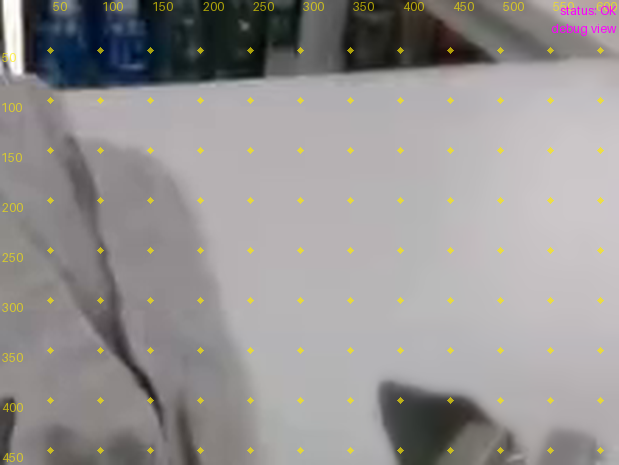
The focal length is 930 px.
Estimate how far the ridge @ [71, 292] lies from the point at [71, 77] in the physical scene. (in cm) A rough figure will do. about 94 centimeters
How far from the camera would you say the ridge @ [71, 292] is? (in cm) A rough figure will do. about 31 centimeters
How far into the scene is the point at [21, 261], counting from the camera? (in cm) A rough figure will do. about 32 centimeters
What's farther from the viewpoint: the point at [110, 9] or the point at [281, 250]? the point at [110, 9]
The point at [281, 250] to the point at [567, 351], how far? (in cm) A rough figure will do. about 11 centimeters
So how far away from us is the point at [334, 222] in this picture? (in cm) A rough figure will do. about 37 centimeters
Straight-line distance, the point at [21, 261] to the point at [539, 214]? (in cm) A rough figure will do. about 21 centimeters
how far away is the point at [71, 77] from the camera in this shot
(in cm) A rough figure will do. about 119 centimeters
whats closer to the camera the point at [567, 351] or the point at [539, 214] the point at [567, 351]
